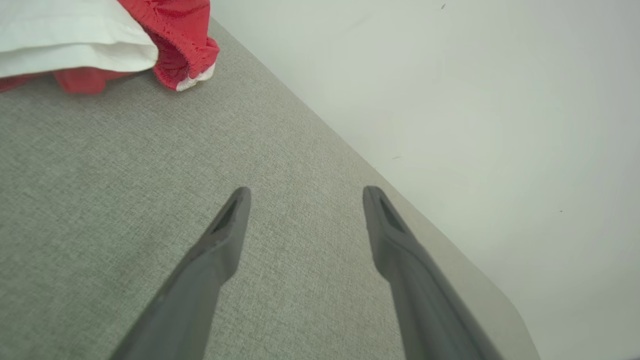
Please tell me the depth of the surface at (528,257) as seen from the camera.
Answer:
~78.5 cm
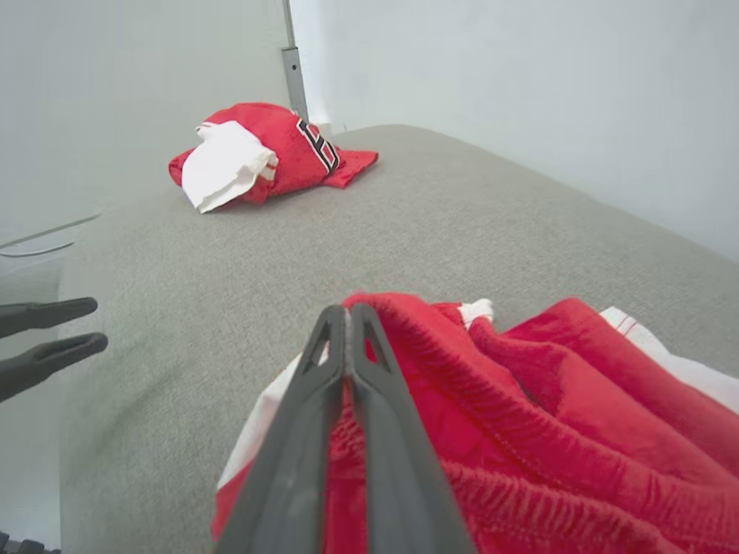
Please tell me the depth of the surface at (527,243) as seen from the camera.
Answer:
~30.5 cm
